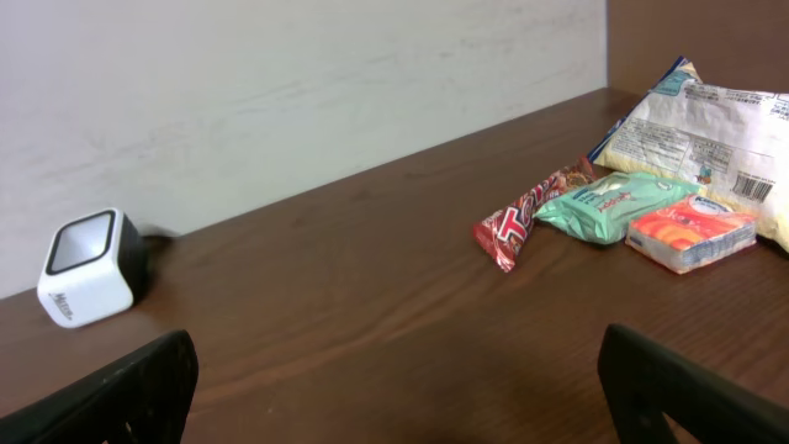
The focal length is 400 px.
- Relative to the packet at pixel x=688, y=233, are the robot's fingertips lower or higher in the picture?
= Lower.
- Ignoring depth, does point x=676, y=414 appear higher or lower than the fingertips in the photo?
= Lower.
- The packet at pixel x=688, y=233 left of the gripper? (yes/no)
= No.
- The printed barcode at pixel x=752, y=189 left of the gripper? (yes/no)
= No.
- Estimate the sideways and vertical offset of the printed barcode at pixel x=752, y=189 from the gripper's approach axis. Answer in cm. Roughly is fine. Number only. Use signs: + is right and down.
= [27, 3]
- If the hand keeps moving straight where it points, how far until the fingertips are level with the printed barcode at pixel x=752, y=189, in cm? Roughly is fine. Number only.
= 21
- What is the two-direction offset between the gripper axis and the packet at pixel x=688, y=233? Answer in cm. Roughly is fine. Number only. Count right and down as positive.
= [22, 6]
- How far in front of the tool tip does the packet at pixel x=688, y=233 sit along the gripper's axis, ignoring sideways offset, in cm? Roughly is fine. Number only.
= 20
